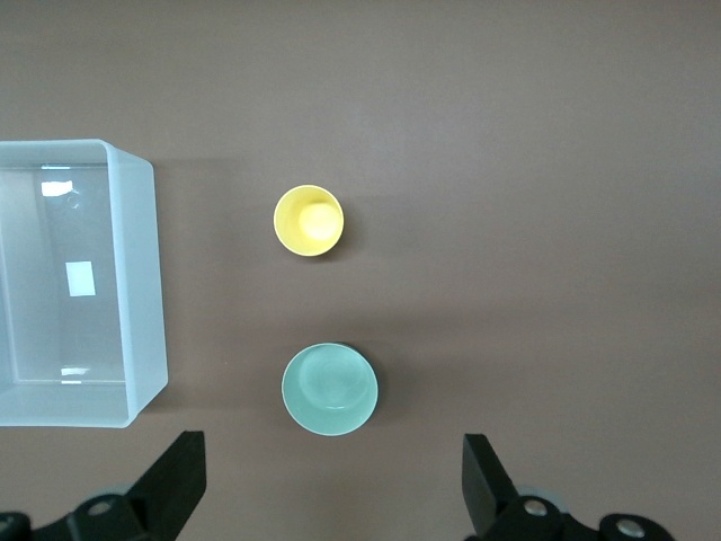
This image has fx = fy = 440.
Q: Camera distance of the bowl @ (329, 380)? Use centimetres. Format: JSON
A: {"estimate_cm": 59.1}
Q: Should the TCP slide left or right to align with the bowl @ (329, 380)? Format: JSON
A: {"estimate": "left"}
